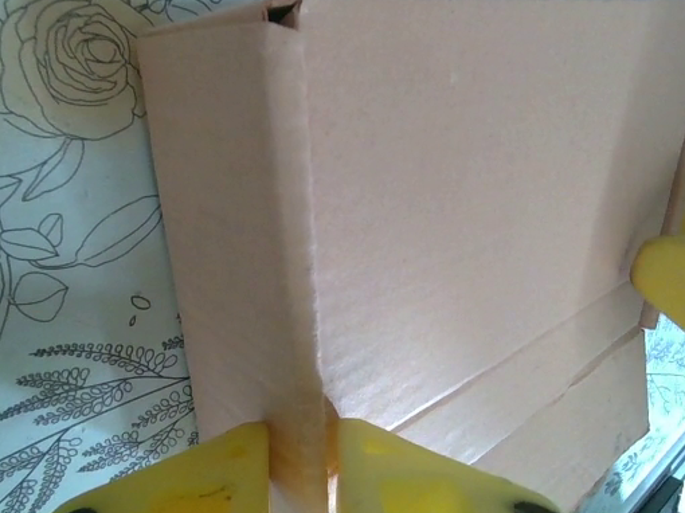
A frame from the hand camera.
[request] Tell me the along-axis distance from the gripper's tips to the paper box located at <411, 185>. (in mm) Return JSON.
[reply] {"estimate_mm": 13}
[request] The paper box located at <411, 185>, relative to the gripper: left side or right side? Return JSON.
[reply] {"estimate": "right"}
